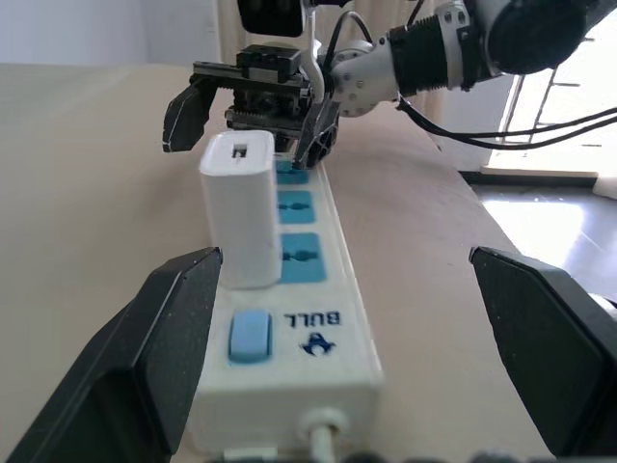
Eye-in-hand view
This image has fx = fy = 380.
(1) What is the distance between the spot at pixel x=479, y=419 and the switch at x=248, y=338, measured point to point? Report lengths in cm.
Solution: 8.8 cm
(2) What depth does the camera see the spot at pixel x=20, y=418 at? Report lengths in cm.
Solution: 12.9 cm
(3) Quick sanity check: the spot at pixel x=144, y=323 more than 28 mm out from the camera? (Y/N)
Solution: Y
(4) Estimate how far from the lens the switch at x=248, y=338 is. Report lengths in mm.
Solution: 117 mm
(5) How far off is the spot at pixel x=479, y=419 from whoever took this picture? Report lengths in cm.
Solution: 13.5 cm
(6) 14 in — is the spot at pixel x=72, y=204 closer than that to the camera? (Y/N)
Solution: Y
